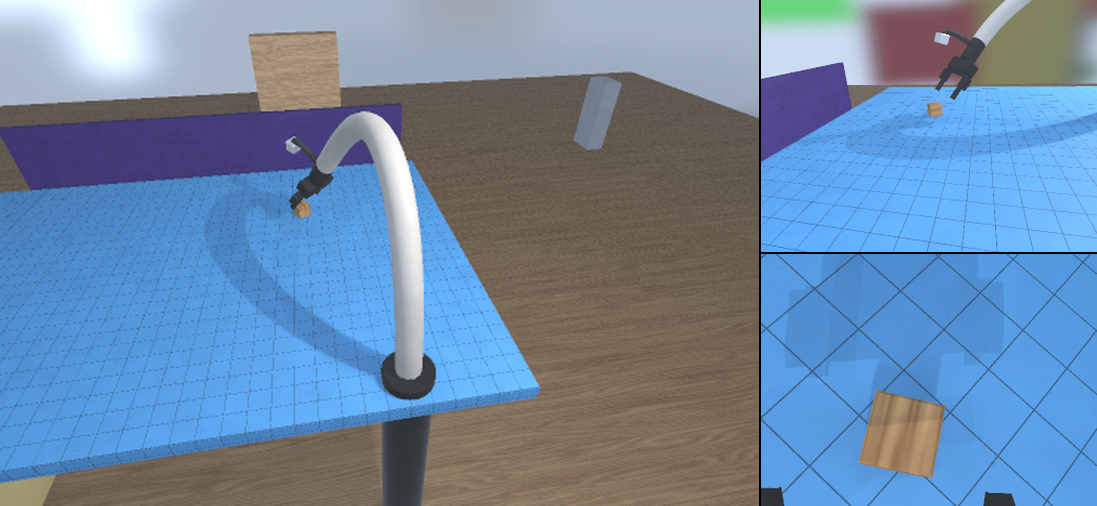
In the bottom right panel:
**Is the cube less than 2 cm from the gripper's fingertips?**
No.

